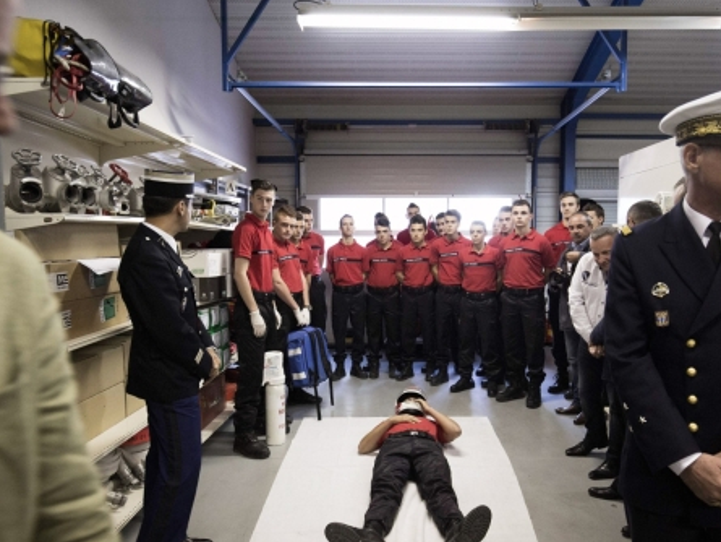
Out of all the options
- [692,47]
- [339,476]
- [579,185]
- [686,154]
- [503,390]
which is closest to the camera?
[686,154]

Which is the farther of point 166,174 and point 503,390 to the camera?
point 503,390

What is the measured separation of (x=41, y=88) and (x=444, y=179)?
711cm

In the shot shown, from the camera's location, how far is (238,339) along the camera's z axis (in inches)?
157

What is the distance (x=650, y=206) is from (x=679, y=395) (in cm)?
178

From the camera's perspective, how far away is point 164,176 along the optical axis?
2.49 meters

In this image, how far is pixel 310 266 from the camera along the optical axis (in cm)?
656

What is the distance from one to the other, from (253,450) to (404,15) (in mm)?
3558

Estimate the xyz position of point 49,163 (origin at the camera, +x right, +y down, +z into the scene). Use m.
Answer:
(-1.87, -0.65, 3.28)

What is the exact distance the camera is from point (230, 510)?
10.2ft

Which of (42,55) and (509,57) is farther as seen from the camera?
(509,57)

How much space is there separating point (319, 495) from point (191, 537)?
2.39ft

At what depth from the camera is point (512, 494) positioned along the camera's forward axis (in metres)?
3.00

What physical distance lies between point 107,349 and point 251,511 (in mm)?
1255

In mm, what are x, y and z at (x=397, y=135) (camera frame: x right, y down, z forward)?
(674, -2347, 8829)

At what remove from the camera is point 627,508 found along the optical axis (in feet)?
5.20

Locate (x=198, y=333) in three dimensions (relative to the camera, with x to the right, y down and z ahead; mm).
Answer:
(-778, 306, 2546)

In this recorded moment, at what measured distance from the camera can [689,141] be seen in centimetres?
141

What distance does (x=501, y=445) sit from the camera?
380 centimetres

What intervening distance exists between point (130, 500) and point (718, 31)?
860 centimetres

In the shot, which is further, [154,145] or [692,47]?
[692,47]

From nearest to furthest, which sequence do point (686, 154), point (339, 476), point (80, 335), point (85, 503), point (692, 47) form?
point (85, 503), point (686, 154), point (80, 335), point (339, 476), point (692, 47)

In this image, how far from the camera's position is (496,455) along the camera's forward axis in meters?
3.57
